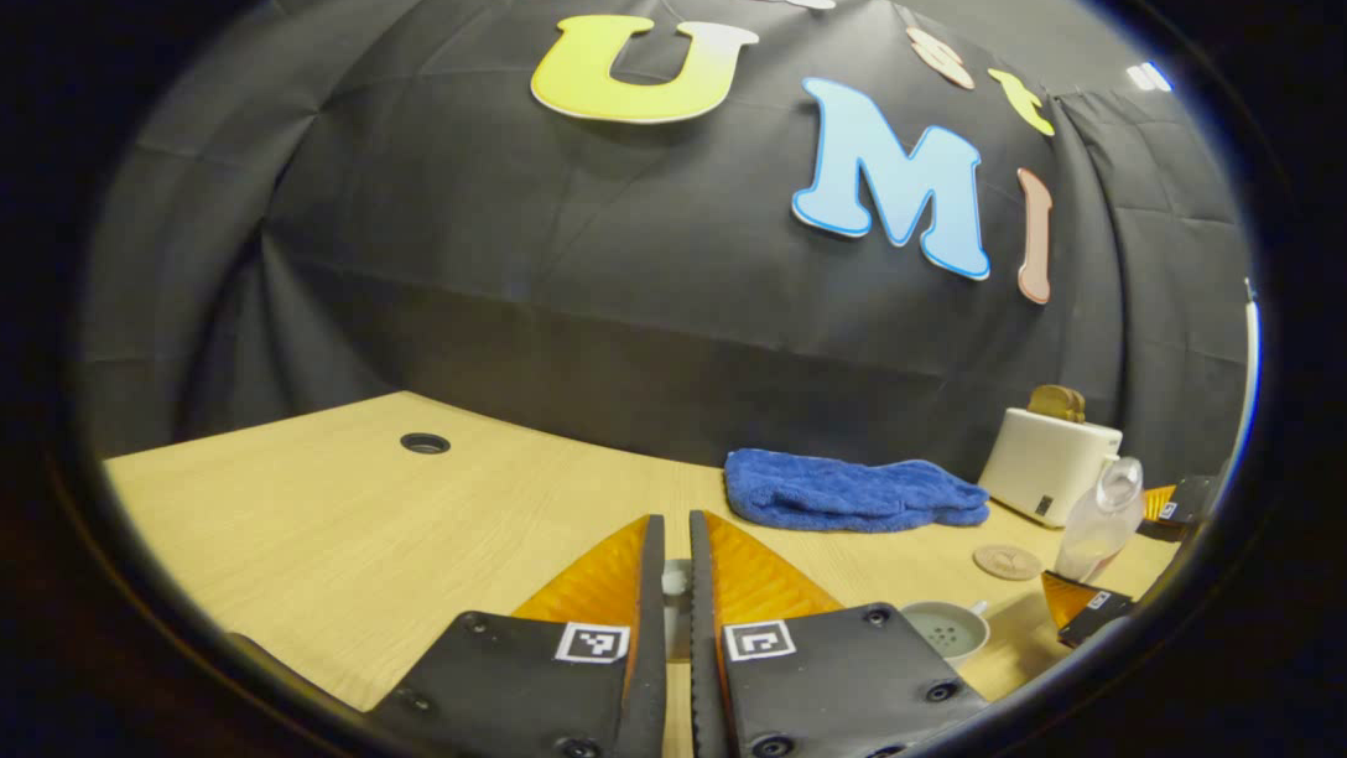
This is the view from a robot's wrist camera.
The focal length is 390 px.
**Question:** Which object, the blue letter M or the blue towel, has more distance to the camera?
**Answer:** the blue letter M

